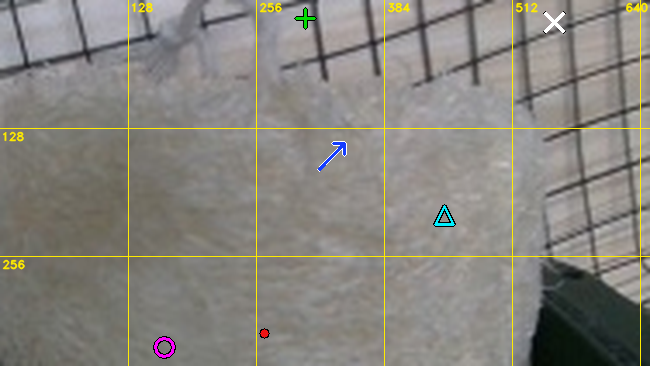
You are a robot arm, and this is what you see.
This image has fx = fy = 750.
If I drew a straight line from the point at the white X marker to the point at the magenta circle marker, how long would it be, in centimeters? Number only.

15.8

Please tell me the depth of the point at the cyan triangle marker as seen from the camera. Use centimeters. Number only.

7.1

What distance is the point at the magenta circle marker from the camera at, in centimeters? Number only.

6.6

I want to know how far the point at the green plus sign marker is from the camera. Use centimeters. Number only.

17.2

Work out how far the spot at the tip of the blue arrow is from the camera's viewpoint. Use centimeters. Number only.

6.7

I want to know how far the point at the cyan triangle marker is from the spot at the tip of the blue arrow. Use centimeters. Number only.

1.2

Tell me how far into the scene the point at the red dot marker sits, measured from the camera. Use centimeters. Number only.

6.6

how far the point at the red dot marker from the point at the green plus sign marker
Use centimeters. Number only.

11.7

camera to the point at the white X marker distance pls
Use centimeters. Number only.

19.8

